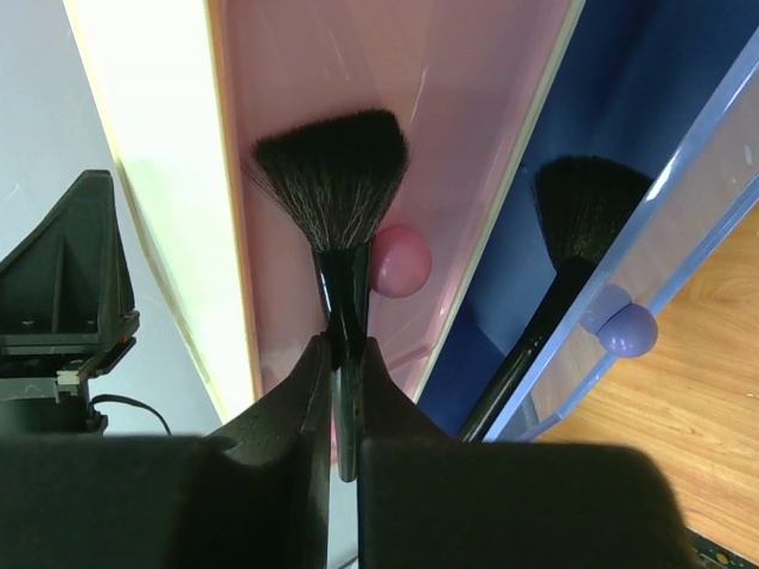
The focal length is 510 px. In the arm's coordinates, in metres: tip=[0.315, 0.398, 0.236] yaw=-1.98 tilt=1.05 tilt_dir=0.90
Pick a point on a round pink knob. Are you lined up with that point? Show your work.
Round pink knob: pixel (402, 254)
Going straight down, the gripper lands at: (747, 185)
Error right in the picture ≈ 0.001 m
Error up in the picture ≈ 0.026 m (as if seen from straight overhead; perspective puts the point's pixel below the landing spot)
Picture right, in the arm's axes = (cos(yaw), sin(yaw)) = (cos(-1.98), sin(-1.98)) = (-0.398, -0.917)
Picture up, in the arm's axes = (-sin(yaw), cos(yaw)) = (0.917, -0.398)
Move = error right · picture right + error up · picture up = 0.001 · (-0.398, -0.917) + 0.026 · (0.917, -0.398) = (0.023, -0.011) m
Goal = tip + move = (0.315, 0.398) + (0.023, -0.011) = (0.338, 0.387) m
Length of the move = √(0.023² + (-0.011)²) = 0.025 m
Lined up (within 0.02 m)? 0.025 ≥ 0.02, so no
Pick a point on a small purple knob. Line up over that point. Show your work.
Small purple knob: pixel (629, 332)
Going straight down, the gripper lands at: (747, 185)
Error right in the picture ≈ 0.032 m (as if seen from straight overhead; perspective puts the point's pixel left of the landing spot)
Error up in the picture ≈ -0.012 m
Picture right, in the arm's axes = (cos(yaw), sin(yaw)) = (cos(-1.98), sin(-1.98)) = (-0.398, -0.917)
Picture up, in the arm's axes = (-sin(yaw), cos(yaw)) = (0.917, -0.398)
Move = error right · picture right + error up · picture up = 0.032 · (-0.398, -0.917) + (-0.012) · (0.917, -0.398) = (-0.024, -0.025) m
Goal = tip + move = (0.315, 0.398) + (-0.024, -0.025) = (0.291, 0.373) m
Length of the move = √((-0.024)² + (-0.025)²) = 0.035 m
Lined up before the move (within 0.02 m)? 0.035 ≥ 0.02, so no
